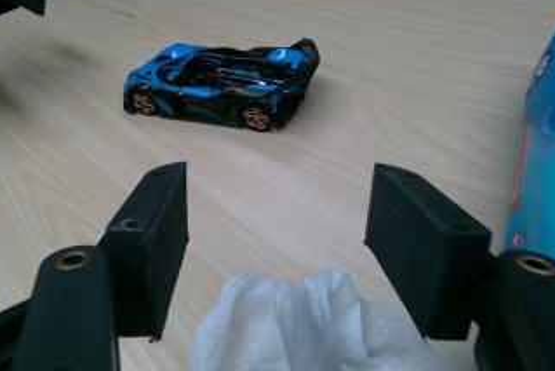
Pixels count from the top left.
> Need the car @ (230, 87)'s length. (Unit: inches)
5.3 inches.
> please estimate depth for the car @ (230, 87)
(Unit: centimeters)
24.9 centimeters.
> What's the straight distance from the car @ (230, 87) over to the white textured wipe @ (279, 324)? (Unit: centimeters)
15.8 centimeters.
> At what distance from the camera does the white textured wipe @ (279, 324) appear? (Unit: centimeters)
13.2 centimeters.
